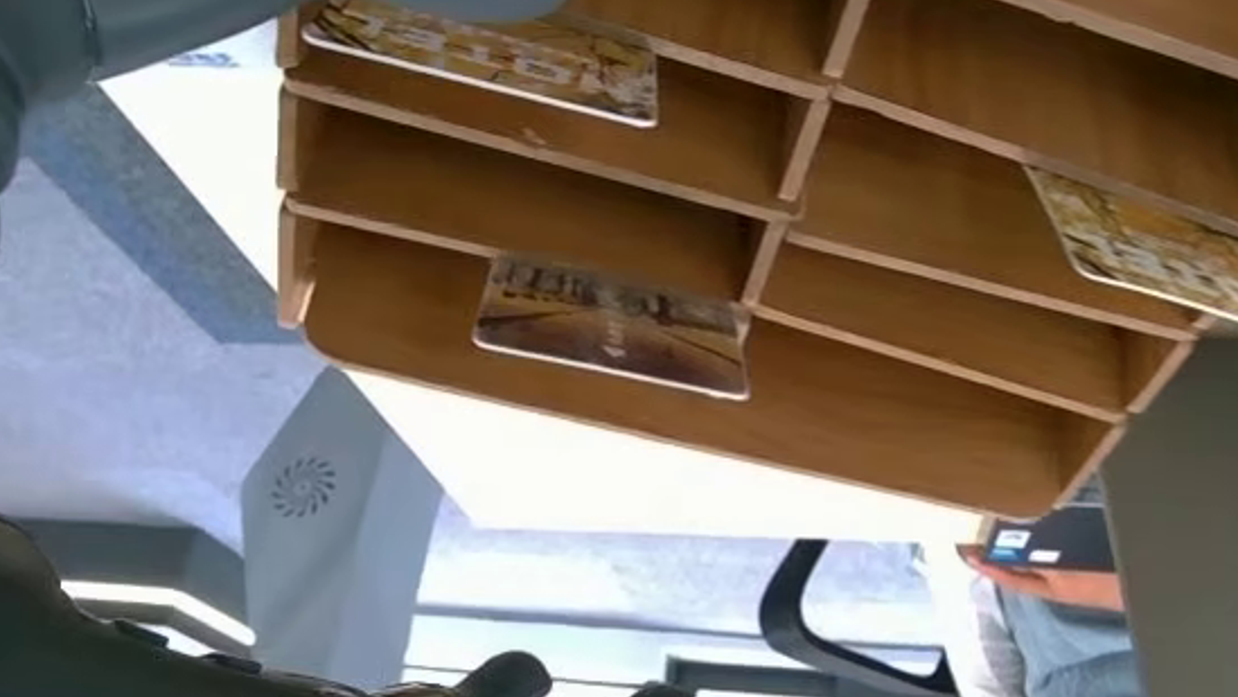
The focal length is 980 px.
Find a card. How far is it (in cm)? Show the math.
Pixel: (553, 64)
Opposite edges: (326, 8), (657, 90)
Size in pixels = √((657 - 326)² + (90 - 8)²) = 341 px
Real size ≈ 5.5 cm
Distance = focal length × real size / size in pixels = 980 × 5.5 / 341 = 15.8 cm
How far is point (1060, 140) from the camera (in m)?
0.197
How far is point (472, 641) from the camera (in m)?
3.560
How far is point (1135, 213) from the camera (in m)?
0.195
